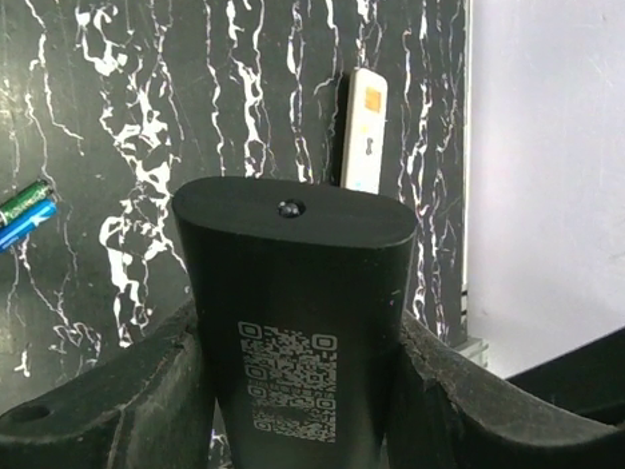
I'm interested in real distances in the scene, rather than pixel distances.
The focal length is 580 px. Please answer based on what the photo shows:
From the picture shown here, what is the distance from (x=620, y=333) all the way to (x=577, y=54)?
0.66 meters

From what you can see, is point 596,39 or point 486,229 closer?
point 596,39

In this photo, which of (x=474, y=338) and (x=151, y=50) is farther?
(x=474, y=338)

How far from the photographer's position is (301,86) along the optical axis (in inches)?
20.52

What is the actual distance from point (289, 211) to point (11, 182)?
0.936 feet

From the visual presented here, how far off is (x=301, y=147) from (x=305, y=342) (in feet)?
1.40

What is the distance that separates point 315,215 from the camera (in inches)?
4.08

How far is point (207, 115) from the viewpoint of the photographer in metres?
0.44

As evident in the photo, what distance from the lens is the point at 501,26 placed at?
0.80 m

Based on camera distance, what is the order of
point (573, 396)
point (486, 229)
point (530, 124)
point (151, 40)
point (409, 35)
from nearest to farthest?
point (573, 396) → point (151, 40) → point (409, 35) → point (530, 124) → point (486, 229)

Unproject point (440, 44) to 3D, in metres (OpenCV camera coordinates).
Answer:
(0.157, -0.233, 0.710)

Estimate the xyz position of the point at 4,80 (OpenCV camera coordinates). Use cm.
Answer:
(-17.5, -8.7, 32.5)

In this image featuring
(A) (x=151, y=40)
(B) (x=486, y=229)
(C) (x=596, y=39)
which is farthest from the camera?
(B) (x=486, y=229)

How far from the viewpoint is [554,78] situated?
76.3cm

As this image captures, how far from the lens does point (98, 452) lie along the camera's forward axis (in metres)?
0.06

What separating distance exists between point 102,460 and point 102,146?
13.41 inches

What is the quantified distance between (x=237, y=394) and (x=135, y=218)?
0.962 feet

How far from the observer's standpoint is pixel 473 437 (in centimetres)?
6.7

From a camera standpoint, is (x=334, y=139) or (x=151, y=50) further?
(x=334, y=139)

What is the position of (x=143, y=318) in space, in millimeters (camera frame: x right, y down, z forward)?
(-120, 60, 408)

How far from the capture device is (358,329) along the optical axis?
110 millimetres

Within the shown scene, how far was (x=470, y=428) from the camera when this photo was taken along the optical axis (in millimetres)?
69

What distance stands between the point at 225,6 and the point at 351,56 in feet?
0.55
